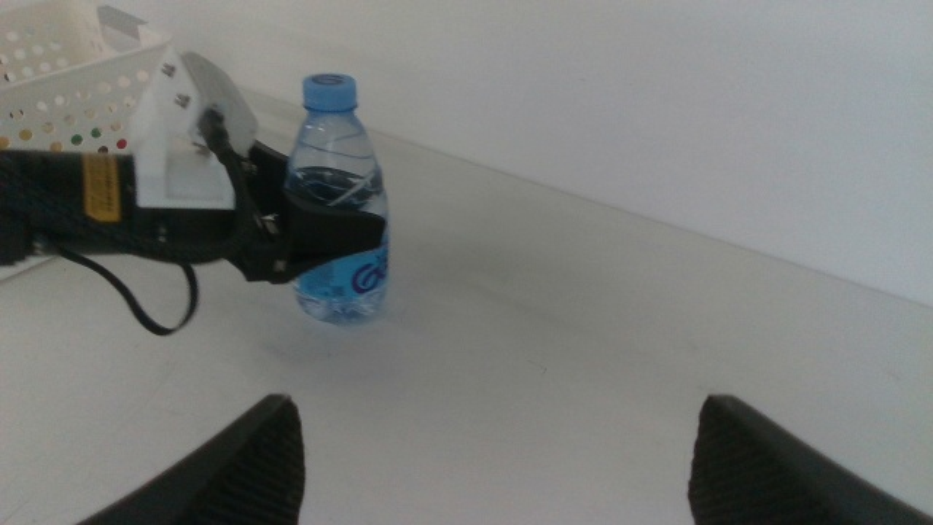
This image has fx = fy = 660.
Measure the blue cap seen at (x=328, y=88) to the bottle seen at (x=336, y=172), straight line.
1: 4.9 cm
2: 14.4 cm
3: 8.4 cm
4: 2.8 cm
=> 1
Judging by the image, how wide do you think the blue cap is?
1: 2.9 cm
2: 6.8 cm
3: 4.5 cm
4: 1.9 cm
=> 1
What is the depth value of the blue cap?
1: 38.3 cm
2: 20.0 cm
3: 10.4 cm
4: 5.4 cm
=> 1
